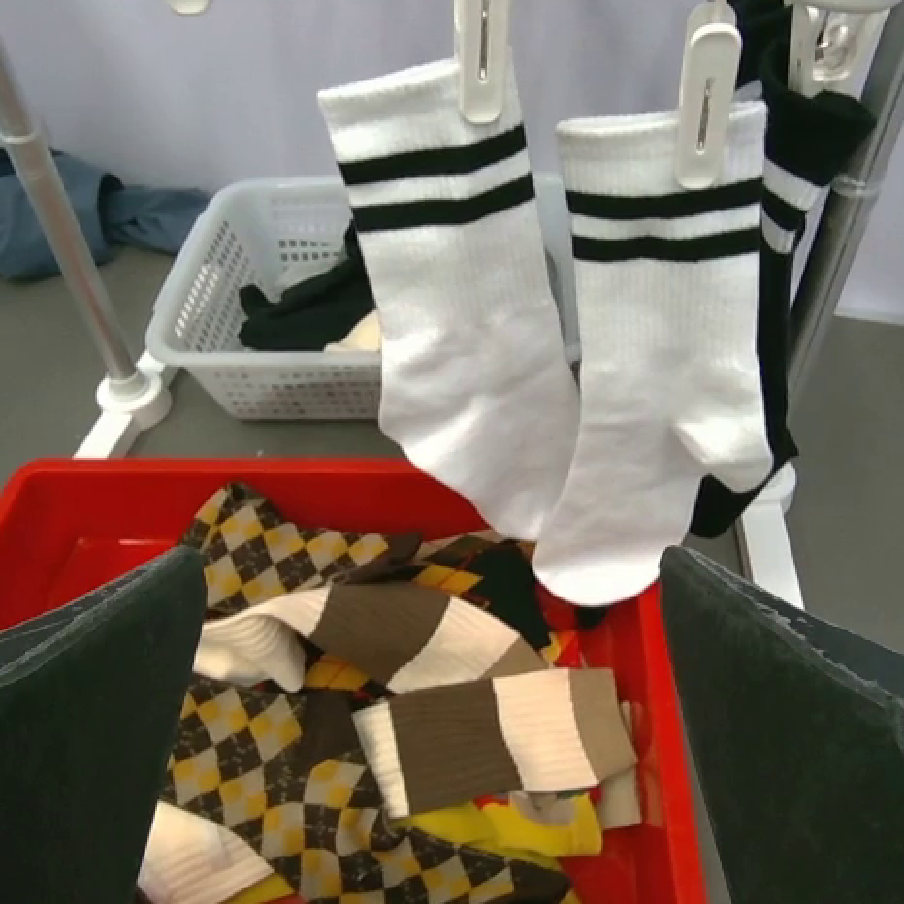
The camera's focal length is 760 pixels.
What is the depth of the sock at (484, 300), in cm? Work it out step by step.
True span ~ 7.0 cm
Endpoints: (381, 320), (550, 288)
Apparent span = sqrt((550 - 381)**2 + (320 - 288)**2) = 172 px
Depth = focal length * true span / apparent span = 760 * 7.0 / 172 = 30.9 cm
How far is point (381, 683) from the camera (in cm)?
44.1
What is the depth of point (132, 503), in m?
0.545
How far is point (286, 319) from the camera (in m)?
0.632
